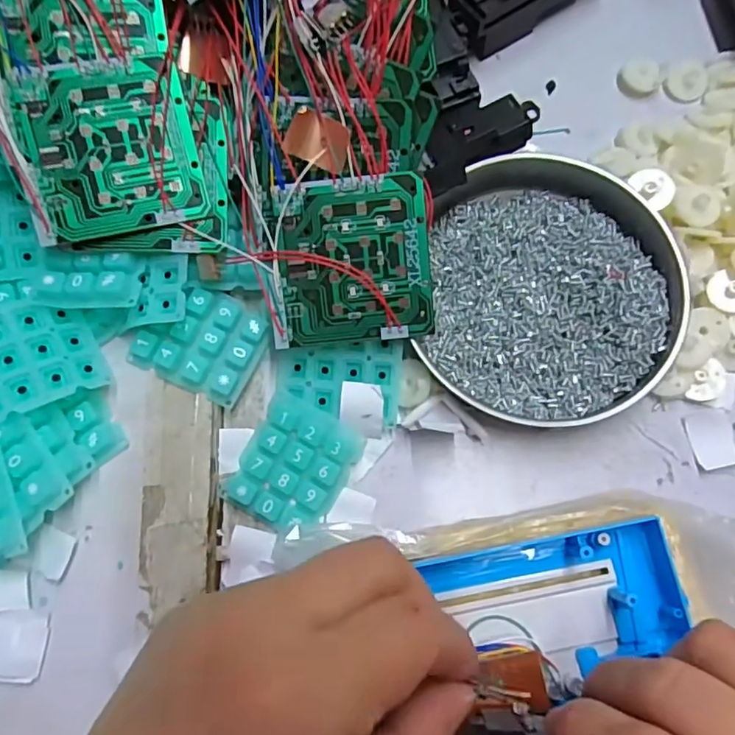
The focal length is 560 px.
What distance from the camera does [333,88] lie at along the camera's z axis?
238 millimetres

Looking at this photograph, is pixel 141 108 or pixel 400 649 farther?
pixel 141 108

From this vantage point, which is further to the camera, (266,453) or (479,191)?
(479,191)

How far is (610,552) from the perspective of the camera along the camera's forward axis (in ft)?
0.749

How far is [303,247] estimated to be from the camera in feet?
0.826

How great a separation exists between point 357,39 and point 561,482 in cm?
21.9

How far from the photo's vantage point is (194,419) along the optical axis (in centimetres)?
26.5

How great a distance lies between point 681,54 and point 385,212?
218 millimetres

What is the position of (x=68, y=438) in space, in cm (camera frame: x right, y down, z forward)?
(-13.4, 3.2, 25.1)

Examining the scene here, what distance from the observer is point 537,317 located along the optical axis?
281mm

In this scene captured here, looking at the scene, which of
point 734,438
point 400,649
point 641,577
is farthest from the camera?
point 734,438

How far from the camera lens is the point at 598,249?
28.5 centimetres

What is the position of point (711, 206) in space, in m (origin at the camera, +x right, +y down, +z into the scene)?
(0.173, -0.081, 0.281)

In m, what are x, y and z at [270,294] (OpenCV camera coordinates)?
(-0.044, -0.033, 0.256)

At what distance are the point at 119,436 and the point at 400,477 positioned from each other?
13.4cm

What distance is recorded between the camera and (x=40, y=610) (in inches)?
9.65

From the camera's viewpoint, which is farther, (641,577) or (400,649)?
(641,577)

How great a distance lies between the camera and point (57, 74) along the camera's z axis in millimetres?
239

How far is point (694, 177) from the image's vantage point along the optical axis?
0.961ft

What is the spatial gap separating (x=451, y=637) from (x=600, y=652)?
0.340ft

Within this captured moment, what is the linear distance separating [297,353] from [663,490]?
188mm

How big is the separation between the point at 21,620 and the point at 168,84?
0.241m

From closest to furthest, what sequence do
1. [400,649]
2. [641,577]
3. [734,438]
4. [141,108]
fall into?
[400,649]
[641,577]
[141,108]
[734,438]
